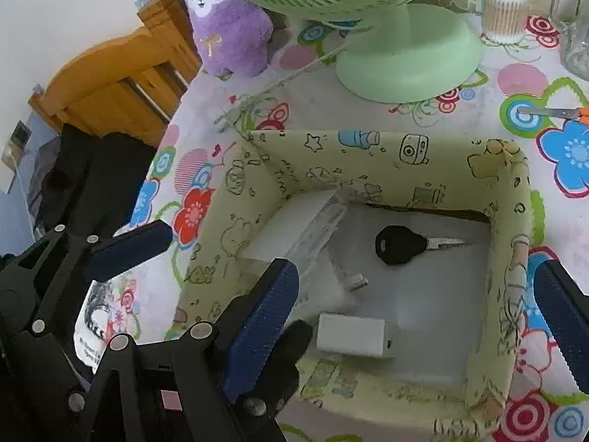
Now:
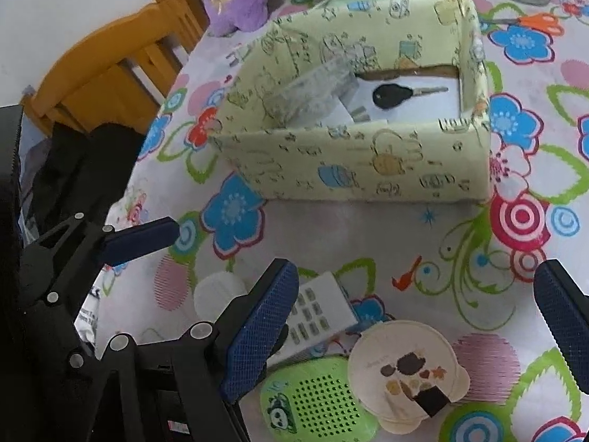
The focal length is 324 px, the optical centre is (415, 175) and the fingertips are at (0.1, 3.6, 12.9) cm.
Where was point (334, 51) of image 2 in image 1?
[326, 182]
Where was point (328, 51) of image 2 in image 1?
[319, 181]
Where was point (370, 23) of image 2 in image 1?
[373, 162]
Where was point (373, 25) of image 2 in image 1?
[376, 165]
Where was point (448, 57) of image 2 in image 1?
[480, 206]
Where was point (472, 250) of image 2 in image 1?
out of view
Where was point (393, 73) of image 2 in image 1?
[405, 210]
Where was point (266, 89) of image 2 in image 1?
[239, 241]
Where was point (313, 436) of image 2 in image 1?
out of view
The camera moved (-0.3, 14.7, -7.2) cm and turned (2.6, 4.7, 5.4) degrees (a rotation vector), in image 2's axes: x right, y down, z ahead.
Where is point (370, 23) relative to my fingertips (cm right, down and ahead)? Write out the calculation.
In image 1: (373, 162)
Lens distortion: too large to triangulate
Depth by eye: about 27.8 cm
Right of the camera: about -4.2 cm
Down from the camera: about -14.2 cm
Offset = (right, down, depth) - fingertips = (-4.2, -14.2, 27.8) - (0.1, 3.6, 12.9) = (-4.3, -17.8, 14.9) cm
Would closing now pinch that exact spot? no
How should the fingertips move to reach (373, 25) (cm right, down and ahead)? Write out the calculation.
In image 1: (376, 165)
Lens distortion: too large to triangulate
Depth by eye: about 27.8 cm
Right of the camera: about -3.9 cm
Down from the camera: about -14.0 cm
Offset = (right, down, depth) - fingertips = (-3.9, -14.0, 27.8) - (0.1, 3.6, 12.9) = (-4.0, -17.6, 14.9) cm
Would closing now pinch that exact spot? no
